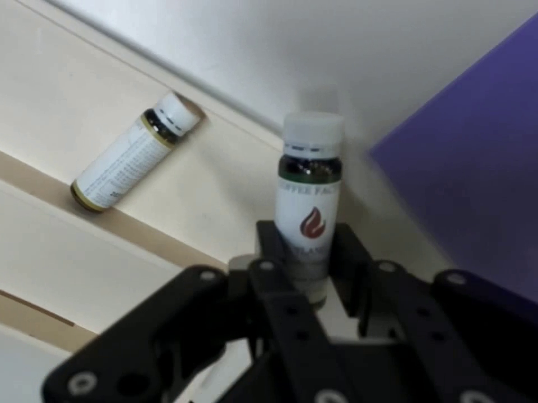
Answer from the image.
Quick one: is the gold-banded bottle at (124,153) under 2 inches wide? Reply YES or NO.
YES.

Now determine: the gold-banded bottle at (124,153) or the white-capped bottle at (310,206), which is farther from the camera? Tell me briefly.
The gold-banded bottle.

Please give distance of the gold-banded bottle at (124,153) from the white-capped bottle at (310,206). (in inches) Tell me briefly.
4.2 inches or so.

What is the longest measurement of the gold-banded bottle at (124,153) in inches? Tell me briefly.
About 3.2 inches.

